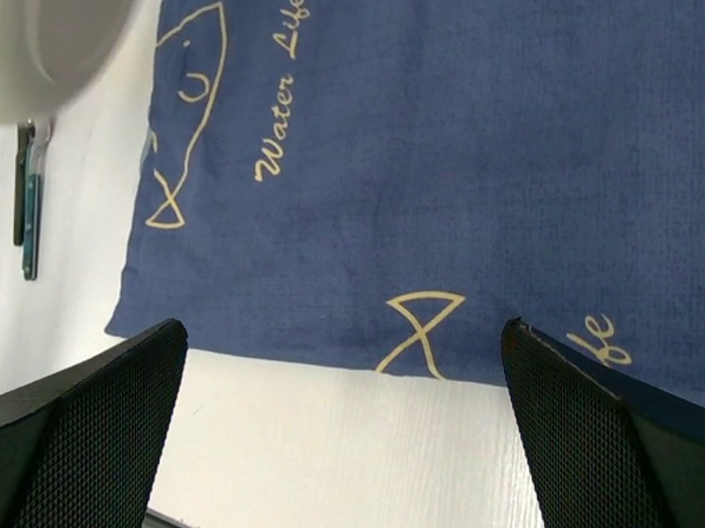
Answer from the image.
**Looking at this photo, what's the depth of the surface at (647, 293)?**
280 mm

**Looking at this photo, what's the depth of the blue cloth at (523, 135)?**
322 mm

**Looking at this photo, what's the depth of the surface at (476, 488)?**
311 mm

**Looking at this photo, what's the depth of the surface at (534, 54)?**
328 mm

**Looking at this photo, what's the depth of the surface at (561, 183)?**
304 mm

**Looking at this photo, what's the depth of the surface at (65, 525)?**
86 mm

